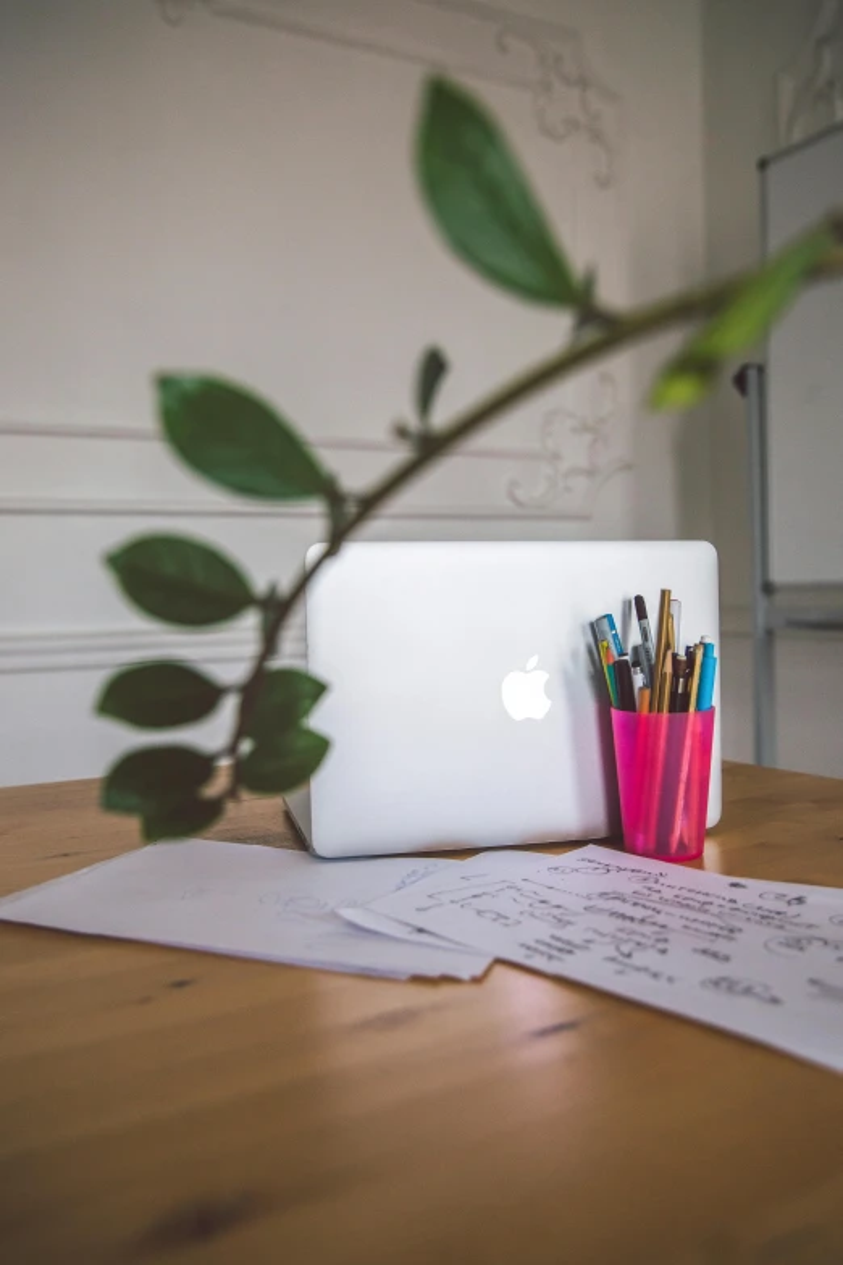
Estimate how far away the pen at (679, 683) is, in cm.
70.8
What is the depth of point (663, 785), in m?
0.699
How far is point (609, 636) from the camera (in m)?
0.746
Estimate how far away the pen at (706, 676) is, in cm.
71.4
